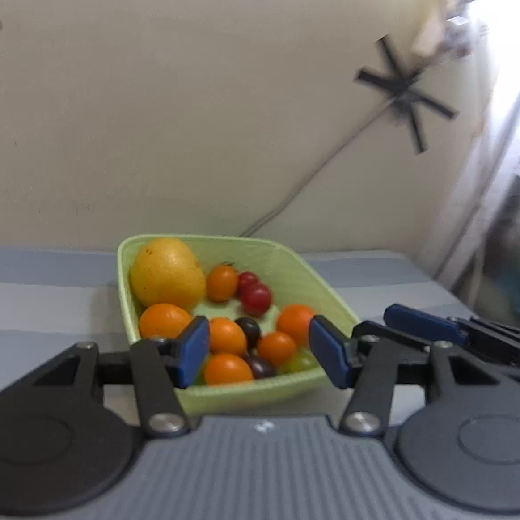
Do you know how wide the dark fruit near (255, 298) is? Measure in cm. 2.8 centimeters
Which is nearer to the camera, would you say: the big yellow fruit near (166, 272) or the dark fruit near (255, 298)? the big yellow fruit
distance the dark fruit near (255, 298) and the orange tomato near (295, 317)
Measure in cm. 5.3 centimeters
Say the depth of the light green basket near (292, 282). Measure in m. 0.324 meters
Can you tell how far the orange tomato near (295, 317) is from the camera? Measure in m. 0.259 meters
